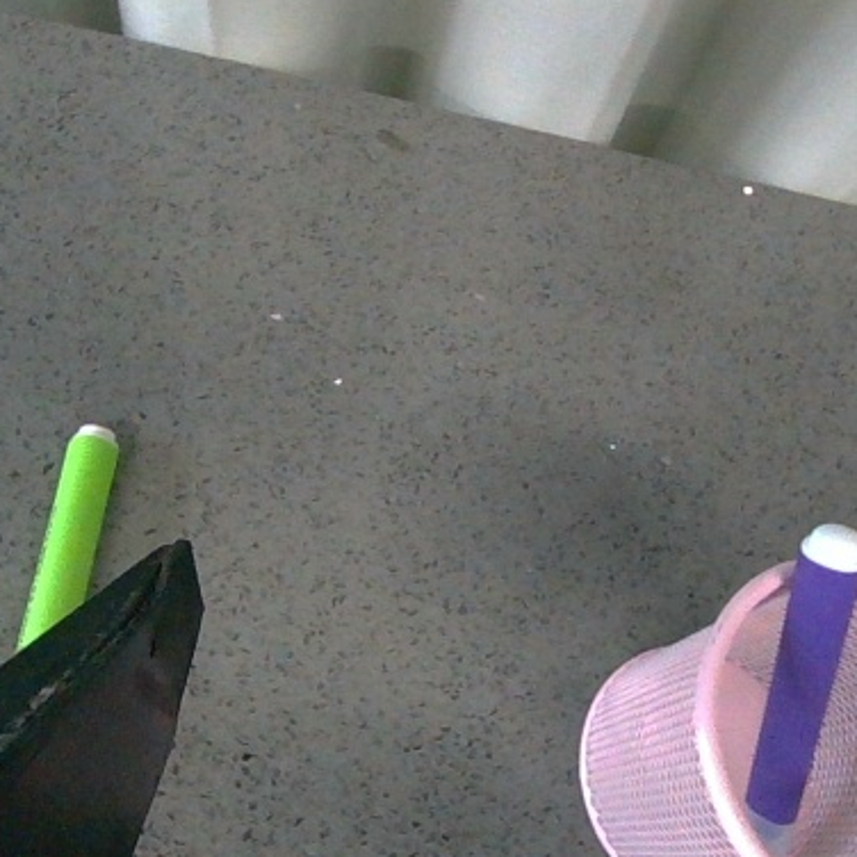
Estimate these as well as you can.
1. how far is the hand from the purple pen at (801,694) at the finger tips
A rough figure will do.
Something like 15 cm.
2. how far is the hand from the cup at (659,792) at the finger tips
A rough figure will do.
Something like 16 cm.
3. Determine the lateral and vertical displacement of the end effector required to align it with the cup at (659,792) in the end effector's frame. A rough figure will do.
It's 4 cm right and 13 cm down in the gripper's frame.
